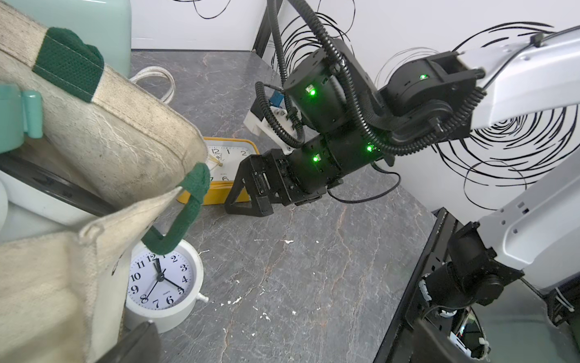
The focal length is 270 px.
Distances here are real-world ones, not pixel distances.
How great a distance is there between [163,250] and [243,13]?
76.5 centimetres

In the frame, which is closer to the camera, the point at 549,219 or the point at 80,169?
the point at 80,169

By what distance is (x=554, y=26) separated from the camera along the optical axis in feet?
1.693

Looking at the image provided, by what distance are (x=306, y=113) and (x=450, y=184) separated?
59.6 cm

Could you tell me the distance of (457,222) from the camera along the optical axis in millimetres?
712

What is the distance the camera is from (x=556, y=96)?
0.796 feet

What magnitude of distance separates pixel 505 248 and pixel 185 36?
0.787 meters

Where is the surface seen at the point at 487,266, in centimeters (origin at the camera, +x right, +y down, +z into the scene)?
(27.6, 11.0, 38.9)

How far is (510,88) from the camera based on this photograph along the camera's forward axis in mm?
239

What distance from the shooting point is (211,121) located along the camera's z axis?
0.547m

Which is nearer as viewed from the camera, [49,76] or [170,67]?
[49,76]

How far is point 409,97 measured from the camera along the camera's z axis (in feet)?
0.798

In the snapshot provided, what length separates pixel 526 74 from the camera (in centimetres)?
23.3

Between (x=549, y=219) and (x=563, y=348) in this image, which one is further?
(x=563, y=348)

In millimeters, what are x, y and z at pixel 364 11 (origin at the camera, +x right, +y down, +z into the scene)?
(192, -414, 705)

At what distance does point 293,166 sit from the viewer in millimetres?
329

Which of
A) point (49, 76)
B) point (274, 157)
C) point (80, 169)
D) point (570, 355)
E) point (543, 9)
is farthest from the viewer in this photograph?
point (570, 355)

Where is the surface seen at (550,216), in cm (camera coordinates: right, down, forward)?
(31.1, 3.9, 33.3)

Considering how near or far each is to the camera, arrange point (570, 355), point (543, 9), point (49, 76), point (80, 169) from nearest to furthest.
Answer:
point (49, 76) < point (80, 169) < point (543, 9) < point (570, 355)

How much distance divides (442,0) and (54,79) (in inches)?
28.30

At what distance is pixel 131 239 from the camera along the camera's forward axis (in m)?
0.138

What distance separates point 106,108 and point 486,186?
0.768 m

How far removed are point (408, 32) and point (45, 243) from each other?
30.08 inches
